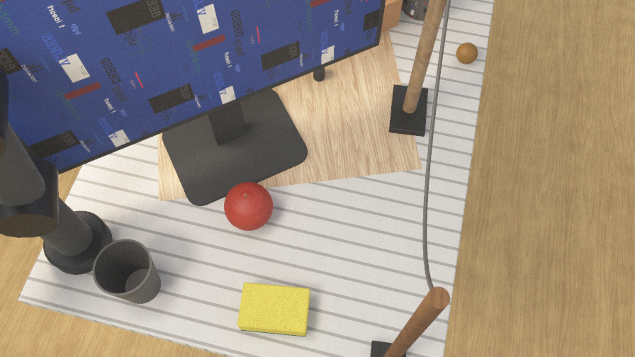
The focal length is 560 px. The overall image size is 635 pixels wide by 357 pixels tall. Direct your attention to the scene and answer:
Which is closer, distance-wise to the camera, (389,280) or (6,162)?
(6,162)

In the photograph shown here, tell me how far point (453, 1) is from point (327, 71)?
308 mm

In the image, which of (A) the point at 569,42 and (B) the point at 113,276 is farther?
(A) the point at 569,42

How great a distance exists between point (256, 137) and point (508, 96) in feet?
4.79

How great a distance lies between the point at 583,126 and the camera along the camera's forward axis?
6.831 ft

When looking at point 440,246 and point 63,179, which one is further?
point 63,179

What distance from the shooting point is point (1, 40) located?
1.897ft

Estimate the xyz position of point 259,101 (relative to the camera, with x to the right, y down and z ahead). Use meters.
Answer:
(-0.105, -0.138, 1.003)

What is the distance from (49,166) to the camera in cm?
72.9

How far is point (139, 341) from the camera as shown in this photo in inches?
68.57

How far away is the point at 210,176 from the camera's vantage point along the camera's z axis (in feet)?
3.08

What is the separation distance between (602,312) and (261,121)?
1.39 metres

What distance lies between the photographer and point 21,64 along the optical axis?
61.6 centimetres

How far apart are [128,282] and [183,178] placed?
0.622 feet

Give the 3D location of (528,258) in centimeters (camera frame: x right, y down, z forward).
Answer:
(70.3, 26.6, 185.9)

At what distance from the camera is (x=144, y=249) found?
0.79 meters

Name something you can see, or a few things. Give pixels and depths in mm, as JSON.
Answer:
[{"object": "sponge", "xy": [274, 309], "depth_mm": 813}, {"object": "cap", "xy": [319, 74], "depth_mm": 1014}, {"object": "monitor", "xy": [173, 78], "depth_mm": 750}, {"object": "cup", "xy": [127, 271], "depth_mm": 858}]

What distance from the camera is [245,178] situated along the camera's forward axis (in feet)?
3.07
